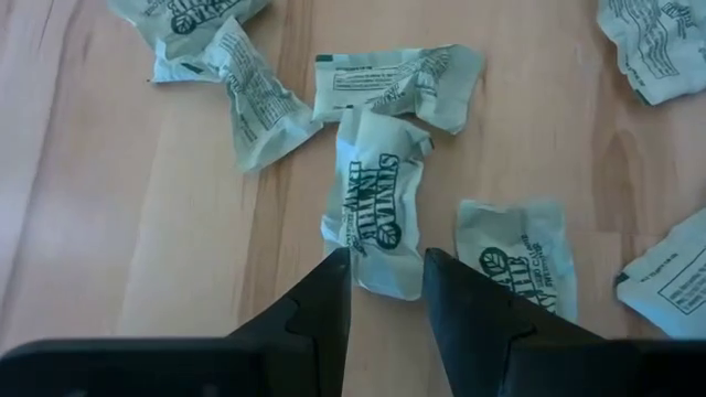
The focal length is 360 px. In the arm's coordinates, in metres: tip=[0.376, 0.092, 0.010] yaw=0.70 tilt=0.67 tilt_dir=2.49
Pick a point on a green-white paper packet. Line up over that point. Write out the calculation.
Green-white paper packet: at (368, 222)
Where the gripper would land: (389, 264)
Gap right in the image ≈ -0.006 m
Gap up in the image ≈ 0.012 m
Image right, in the arm's axes = (cos(yaw), sin(yaw)) = (cos(0.70), sin(0.70)) = (0.765, 0.644)
Image up, in the arm's axes = (-sin(yaw), cos(yaw)) = (-0.644, 0.765)
Move = gap right × image right + gap up × image up = -0.006 × (0.765, 0.644) + 0.012 × (-0.644, 0.765) = (-0.012, 0.005) m
New position = tip + move = (0.376, 0.092) + (-0.012, 0.005) = (0.364, 0.097) m
Distance to move = √((-0.012)² + 0.005²) = 0.013 m
Lined up before the move (within 0.02 m)? 0.013 < 0.02, so yes
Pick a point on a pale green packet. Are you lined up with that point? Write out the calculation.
Pale green packet: at (511, 238)
Where the gripper would land: (389, 264)
Gap right in the image ≈ 0.035 m
Gap up in the image ≈ 0.006 m
Image right, in the arm's axes = (cos(yaw), sin(yaw)) = (cos(0.70), sin(0.70)) = (0.765, 0.644)
Image up, in the arm's axes = (-sin(yaw), cos(yaw)) = (-0.644, 0.765)
Move = gap right × image right + gap up × image up = 0.035 × (0.765, 0.644) + 0.006 × (-0.644, 0.765) = (0.023, 0.027) m
New position = tip + move = (0.376, 0.092) + (0.023, 0.027) = (0.399, 0.119) m
Distance to move = √(0.023² + 0.027²) = 0.035 m
Lined up (within 0.02 m)? 0.035 ≥ 0.02, so no
